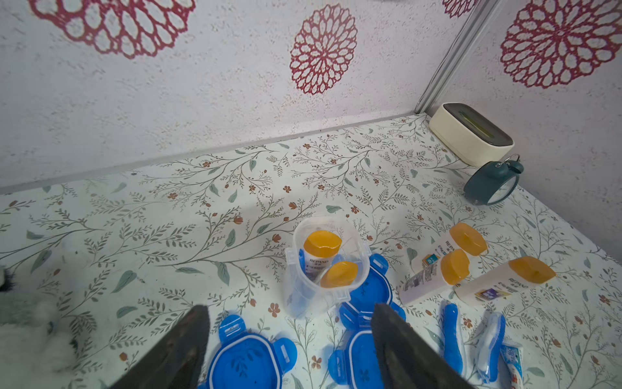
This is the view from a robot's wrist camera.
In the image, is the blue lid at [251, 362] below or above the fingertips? Below
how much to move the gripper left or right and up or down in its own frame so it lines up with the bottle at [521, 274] 30 cm to the right / 13 cm down
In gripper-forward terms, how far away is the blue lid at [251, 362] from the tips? Approx. 9 cm
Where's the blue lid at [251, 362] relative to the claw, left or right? Left
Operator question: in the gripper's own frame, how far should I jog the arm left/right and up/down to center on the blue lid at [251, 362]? 5 cm to the left / 20 cm down
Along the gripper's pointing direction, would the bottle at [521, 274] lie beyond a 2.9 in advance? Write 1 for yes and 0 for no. 1
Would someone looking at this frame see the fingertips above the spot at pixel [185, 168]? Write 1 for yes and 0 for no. 0
